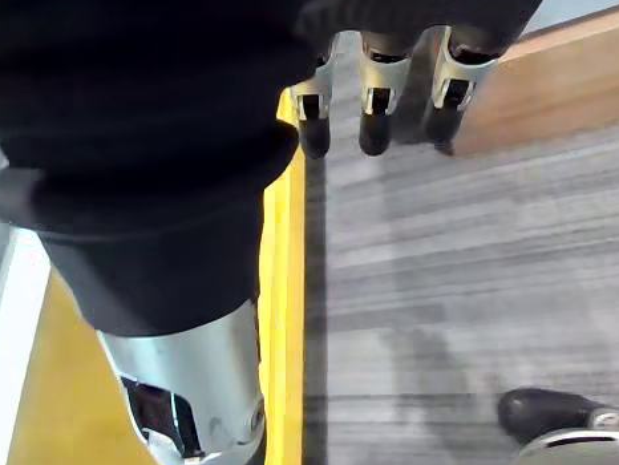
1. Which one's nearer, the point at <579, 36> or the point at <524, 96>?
the point at <579, 36>
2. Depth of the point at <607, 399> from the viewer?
approximately 48.7 cm
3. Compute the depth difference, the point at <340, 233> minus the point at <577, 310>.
approximately 19.9 cm
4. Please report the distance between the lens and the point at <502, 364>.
approximately 55.0 cm
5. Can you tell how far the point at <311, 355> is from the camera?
approximately 67.6 cm
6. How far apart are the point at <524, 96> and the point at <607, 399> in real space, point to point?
approximately 40.3 cm
